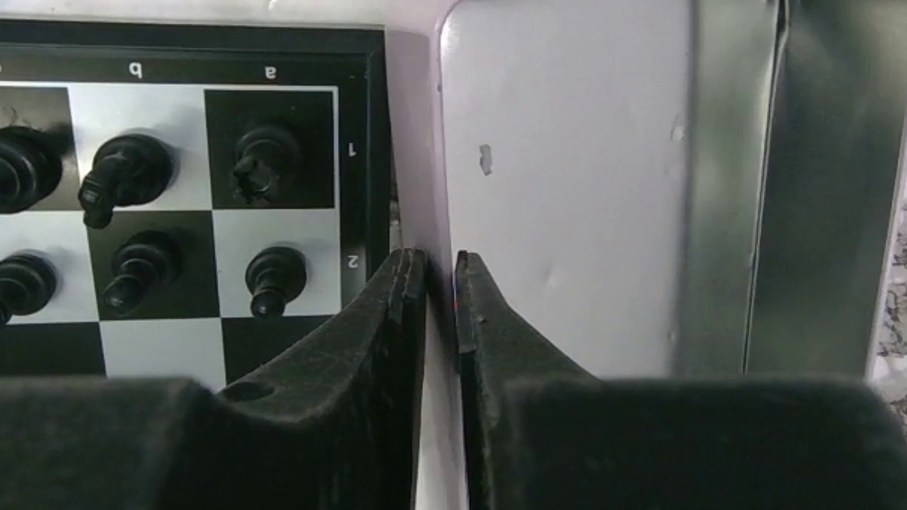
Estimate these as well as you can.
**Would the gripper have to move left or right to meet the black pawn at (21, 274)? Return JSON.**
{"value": "left"}

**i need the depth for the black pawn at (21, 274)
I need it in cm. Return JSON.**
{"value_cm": 16.4}

